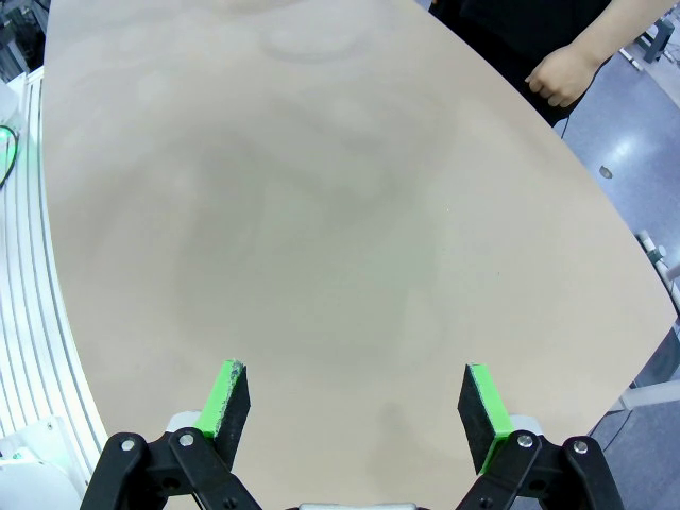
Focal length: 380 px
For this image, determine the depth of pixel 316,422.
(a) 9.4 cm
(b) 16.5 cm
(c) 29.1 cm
(c)
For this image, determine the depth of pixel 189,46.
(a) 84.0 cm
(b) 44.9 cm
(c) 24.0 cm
(b)
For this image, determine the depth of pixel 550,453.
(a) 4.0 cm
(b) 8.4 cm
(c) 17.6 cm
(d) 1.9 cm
(b)
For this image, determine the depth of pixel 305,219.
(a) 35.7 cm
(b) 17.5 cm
(a)
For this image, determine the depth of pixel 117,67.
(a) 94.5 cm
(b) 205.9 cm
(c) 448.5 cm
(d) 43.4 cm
(d)
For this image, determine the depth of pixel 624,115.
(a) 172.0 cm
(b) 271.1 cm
(a)
